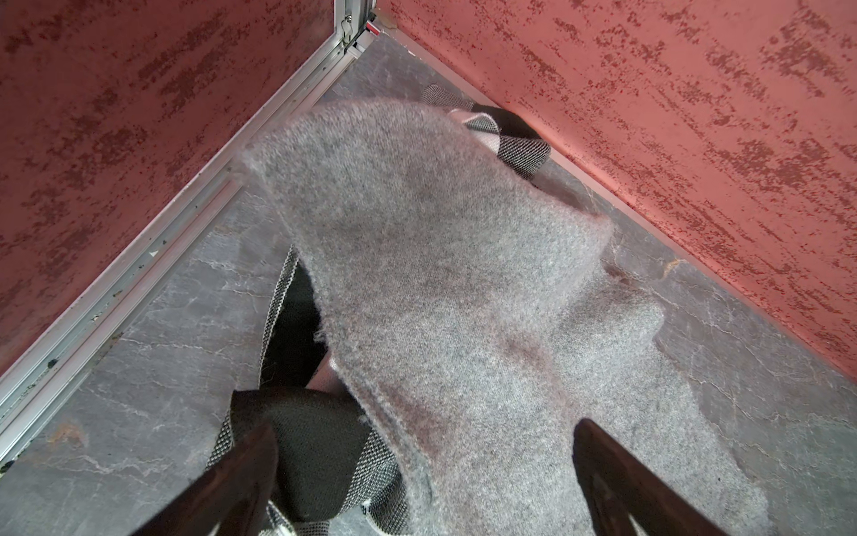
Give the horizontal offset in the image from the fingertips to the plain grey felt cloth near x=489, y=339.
right 4.3 cm
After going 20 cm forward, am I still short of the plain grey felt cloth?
no
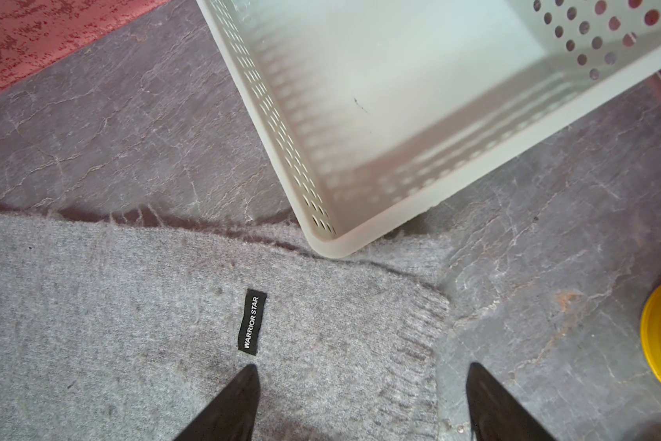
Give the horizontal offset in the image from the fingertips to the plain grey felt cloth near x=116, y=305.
left 24.3 cm
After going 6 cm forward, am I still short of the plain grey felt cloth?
yes
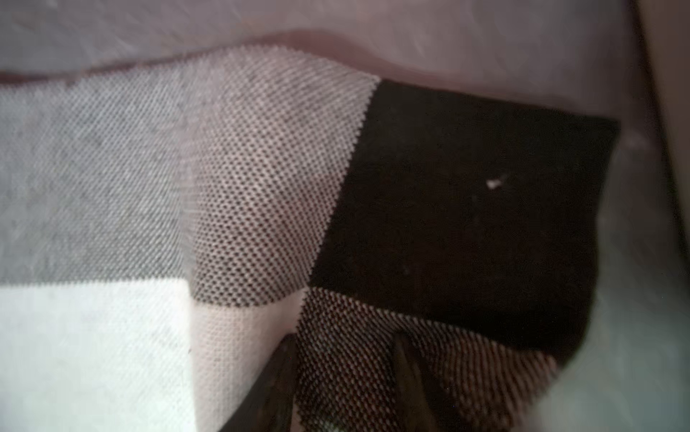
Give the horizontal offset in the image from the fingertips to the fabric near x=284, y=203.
left 2.1 cm
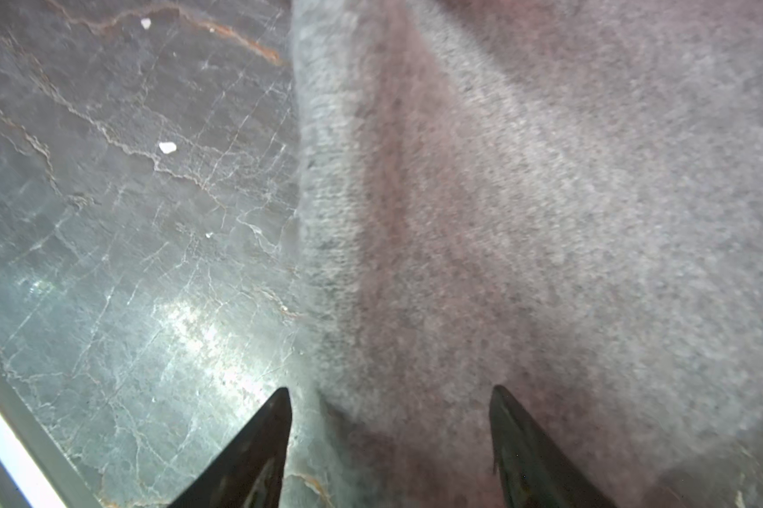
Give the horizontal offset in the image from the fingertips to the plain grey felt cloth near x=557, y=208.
right 7.6 cm
